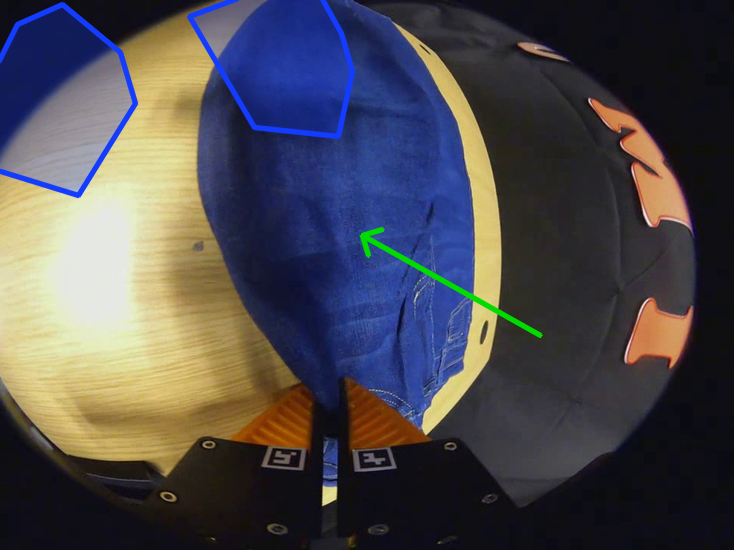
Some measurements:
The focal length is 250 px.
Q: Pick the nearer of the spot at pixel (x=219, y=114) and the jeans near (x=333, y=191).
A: the spot at pixel (x=219, y=114)
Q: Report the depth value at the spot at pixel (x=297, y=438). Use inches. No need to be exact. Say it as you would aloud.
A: three inches
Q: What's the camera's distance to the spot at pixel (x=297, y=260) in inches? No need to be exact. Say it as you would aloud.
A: four inches
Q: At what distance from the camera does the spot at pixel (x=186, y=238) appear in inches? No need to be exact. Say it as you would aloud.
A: three inches
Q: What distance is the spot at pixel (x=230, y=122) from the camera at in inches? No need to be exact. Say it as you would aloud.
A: three inches
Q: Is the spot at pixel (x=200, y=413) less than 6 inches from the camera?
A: yes
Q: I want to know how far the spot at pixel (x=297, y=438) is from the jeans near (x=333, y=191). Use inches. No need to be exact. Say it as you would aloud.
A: five inches
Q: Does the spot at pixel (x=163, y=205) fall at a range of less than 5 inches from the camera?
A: yes
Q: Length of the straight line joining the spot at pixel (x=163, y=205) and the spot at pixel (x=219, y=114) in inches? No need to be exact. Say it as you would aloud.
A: two inches
